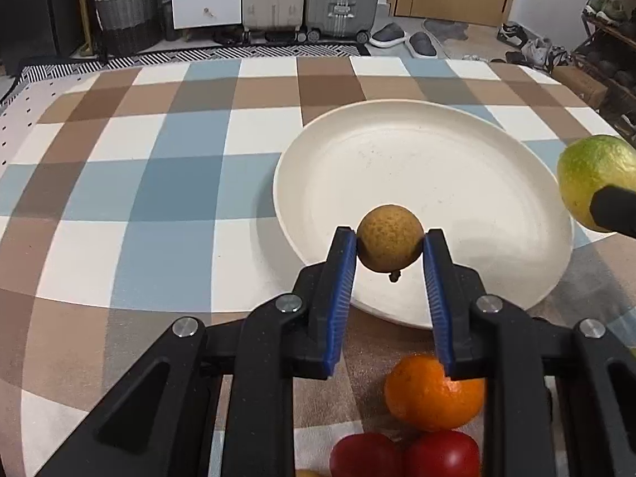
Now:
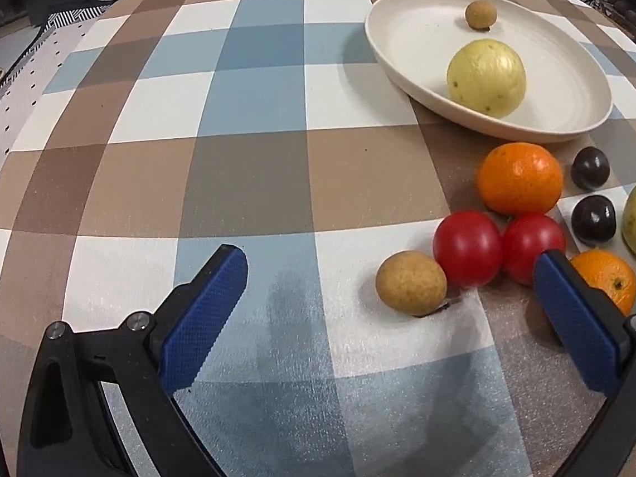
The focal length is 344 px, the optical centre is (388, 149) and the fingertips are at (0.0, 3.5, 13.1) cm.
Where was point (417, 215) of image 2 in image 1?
[319, 420]
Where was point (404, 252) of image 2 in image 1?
[298, 471]
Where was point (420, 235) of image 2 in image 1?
[317, 450]
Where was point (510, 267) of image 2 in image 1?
out of view
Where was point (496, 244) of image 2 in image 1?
[397, 465]
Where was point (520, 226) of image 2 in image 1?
[426, 445]
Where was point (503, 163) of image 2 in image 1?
[408, 386]
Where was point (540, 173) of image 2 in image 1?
[449, 397]
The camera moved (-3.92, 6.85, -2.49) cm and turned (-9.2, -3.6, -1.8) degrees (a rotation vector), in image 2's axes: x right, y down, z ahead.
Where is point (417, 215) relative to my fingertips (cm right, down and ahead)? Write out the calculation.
In image 1: (319, 420)
Lens distortion: too large to triangulate
Depth by eye ≈ 16.2 cm
Right of the camera = (x - centre x) × depth / focal length = (417 - 388) × 16.2 / 344 = 1.4 cm
Down from the camera = (y - centre y) × depth / focal length = (215 - 149) × 16.2 / 344 = 3.1 cm
From the fingertips = (right, down, depth) - fingertips = (1.4, 3.1, 16.2) - (0.0, 3.5, 13.1) = (1.4, -0.4, 3.1) cm
Would the fingertips close on that exact spot? no
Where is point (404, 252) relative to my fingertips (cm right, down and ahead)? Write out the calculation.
In image 1: (298, 471)
Lens distortion: too large to triangulate
Depth by eye ≈ 12.6 cm
Right of the camera = (x - centre x) × depth / focal length = (404 - 388) × 12.6 / 344 = 0.6 cm
Down from the camera = (y - centre y) × depth / focal length = (252 - 149) × 12.6 / 344 = 3.8 cm
From the fingertips = (right, down, depth) - fingertips = (0.6, 3.8, 12.6) - (0.0, 3.5, 13.1) = (0.6, 0.3, -0.5) cm
Would the fingertips close on that exact spot? yes
